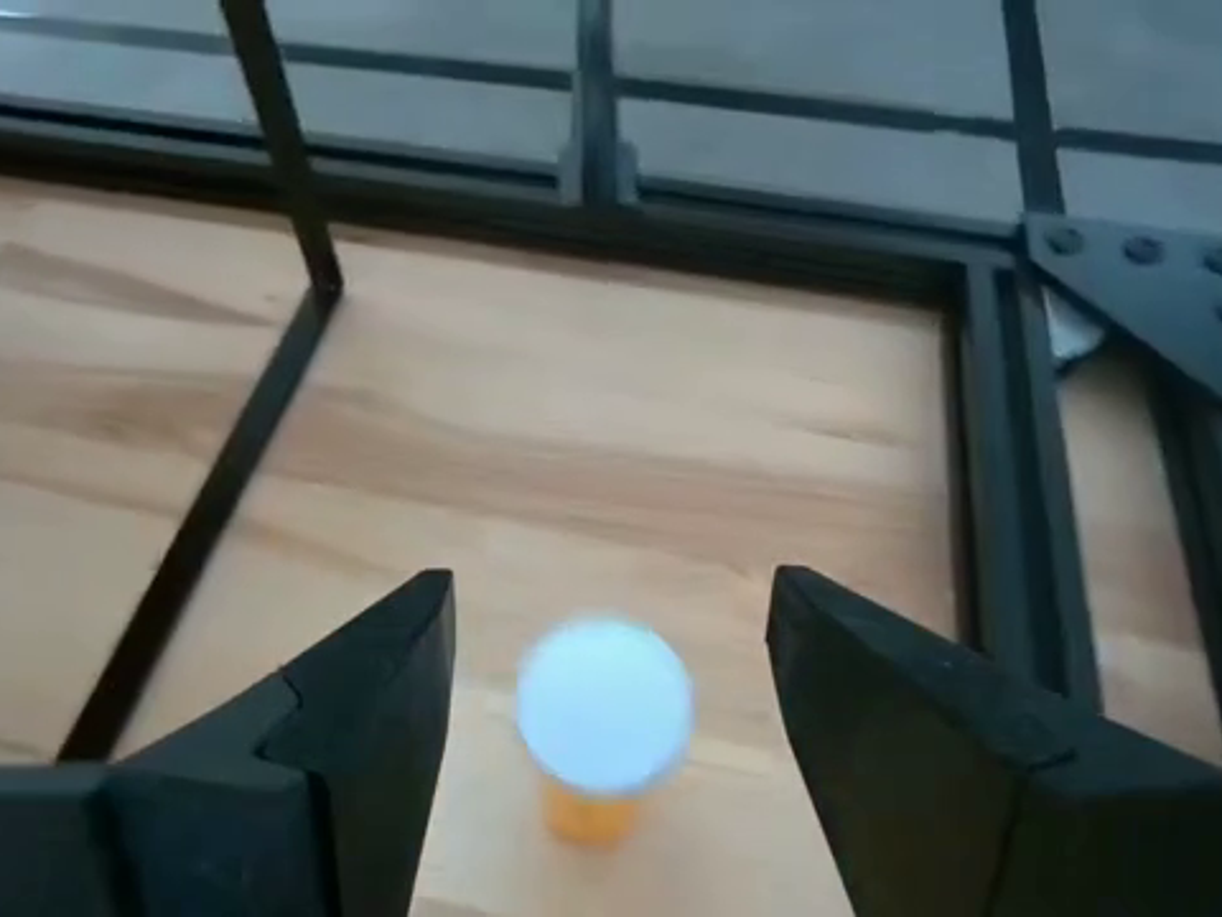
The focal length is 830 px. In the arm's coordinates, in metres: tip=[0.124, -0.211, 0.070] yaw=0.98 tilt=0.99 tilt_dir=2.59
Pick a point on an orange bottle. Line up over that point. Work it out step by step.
Orange bottle: at (599, 727)
Where the gripper would land: (613, 670)
Gap right in the image ≈ -0.002 m
Gap up in the image ≈ -0.009 m
Image right, in the arm's axes = (cos(yaw), sin(yaw)) = (cos(0.98), sin(0.98)) = (0.557, 0.830)
Image up, in the arm's axes = (-sin(yaw), cos(yaw)) = (-0.830, 0.557)
Move = gap right · image right + gap up · image up = -0.002 · (0.557, 0.830) + (-0.009) · (-0.830, 0.557) = (0.006, -0.007) m
New position = tip + move = (0.124, -0.211) + (0.006, -0.007) = (0.130, -0.218) m
Distance to move = √(0.006² + (-0.007)²) = 0.009 m
Lined up to begin with (within 0.02 m)? 0.009 < 0.02, so yes
